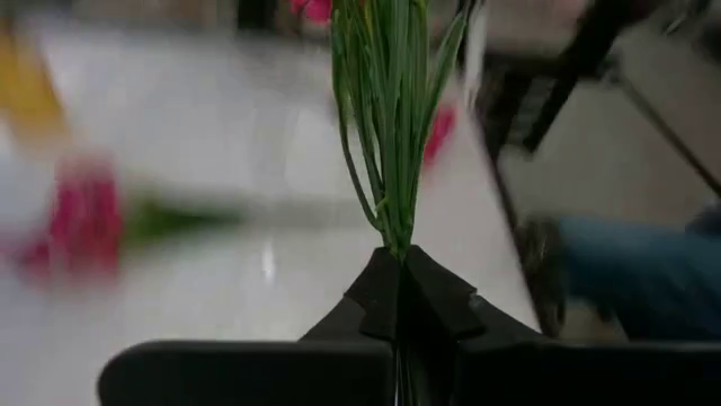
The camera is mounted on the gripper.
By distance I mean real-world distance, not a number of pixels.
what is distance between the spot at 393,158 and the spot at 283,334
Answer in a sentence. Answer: I'd say 243 mm.
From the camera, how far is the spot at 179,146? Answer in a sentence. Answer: That's 440 mm.
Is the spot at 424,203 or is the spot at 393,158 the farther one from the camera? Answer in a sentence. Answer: The spot at 424,203 is the farther one.
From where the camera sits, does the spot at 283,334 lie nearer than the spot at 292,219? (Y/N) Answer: Y.
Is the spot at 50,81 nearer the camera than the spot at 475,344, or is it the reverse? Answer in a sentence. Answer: That would be the spot at 475,344.
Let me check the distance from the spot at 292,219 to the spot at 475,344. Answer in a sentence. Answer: It comes to 341 mm.
